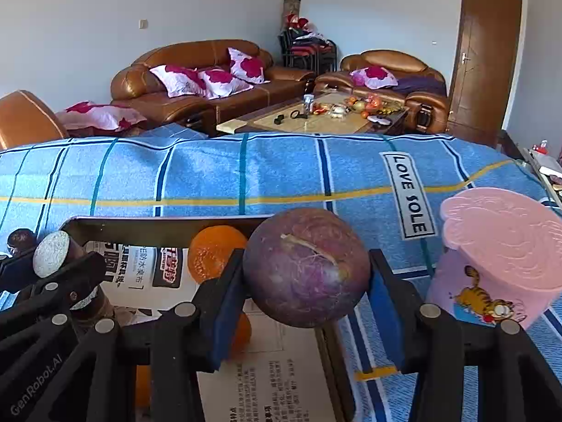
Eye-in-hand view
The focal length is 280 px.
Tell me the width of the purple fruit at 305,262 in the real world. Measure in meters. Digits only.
0.043
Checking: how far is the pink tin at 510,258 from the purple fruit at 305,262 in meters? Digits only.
0.114
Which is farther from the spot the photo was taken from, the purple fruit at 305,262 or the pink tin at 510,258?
pink tin
